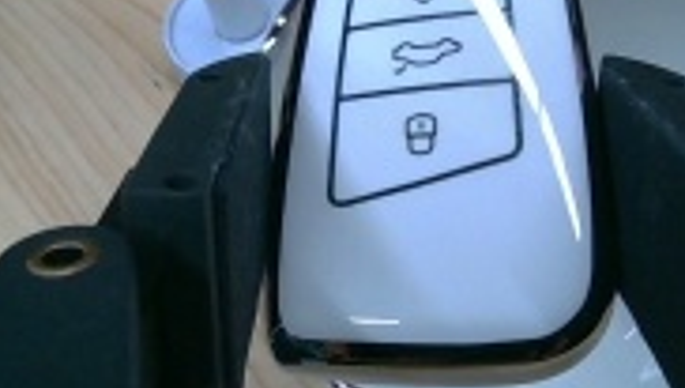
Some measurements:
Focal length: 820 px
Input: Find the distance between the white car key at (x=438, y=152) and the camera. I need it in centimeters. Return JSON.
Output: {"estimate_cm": 9.5}
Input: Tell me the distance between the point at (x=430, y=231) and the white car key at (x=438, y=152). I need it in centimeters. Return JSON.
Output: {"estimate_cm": 1.0}
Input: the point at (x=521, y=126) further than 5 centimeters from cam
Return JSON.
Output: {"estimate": true}
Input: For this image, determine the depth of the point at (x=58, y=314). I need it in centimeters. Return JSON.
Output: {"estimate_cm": 6.4}
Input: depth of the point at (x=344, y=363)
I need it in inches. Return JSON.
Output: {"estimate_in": 3.6}
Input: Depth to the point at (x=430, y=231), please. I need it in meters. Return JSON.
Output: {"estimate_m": 0.092}
